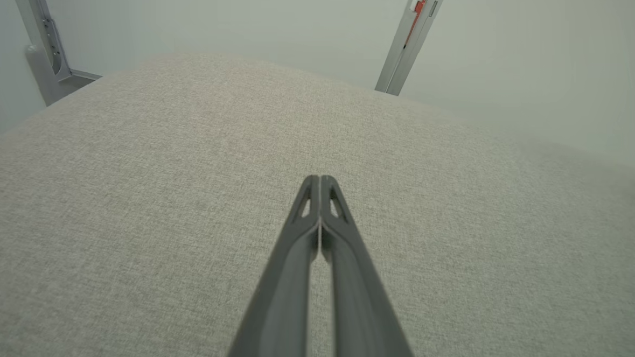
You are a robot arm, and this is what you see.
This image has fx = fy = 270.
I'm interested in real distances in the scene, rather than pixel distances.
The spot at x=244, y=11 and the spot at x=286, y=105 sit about 506mm from each other.
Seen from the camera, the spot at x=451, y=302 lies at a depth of 183mm.
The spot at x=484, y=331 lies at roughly 175mm from the camera.
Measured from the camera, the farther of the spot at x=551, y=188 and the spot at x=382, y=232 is the spot at x=551, y=188.
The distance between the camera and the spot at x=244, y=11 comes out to 652mm.
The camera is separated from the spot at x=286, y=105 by 314mm.
